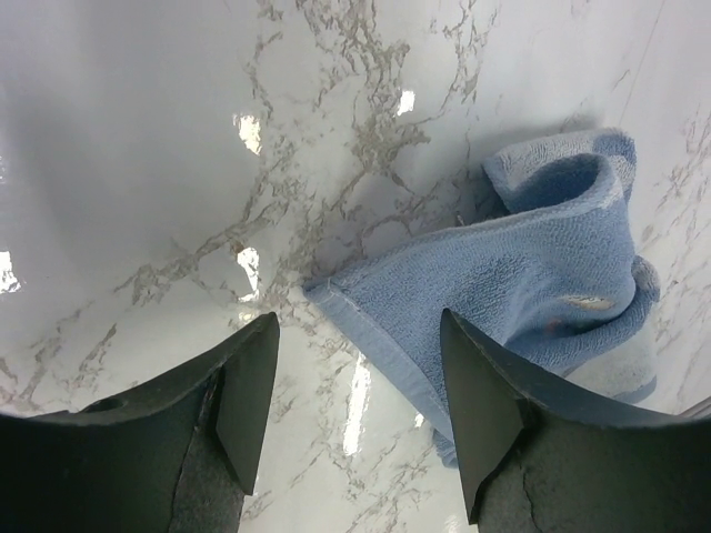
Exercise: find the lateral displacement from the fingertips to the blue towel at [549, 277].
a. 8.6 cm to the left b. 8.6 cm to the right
b.
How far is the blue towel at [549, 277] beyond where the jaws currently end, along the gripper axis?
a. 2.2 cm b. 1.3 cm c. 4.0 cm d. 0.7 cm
c.
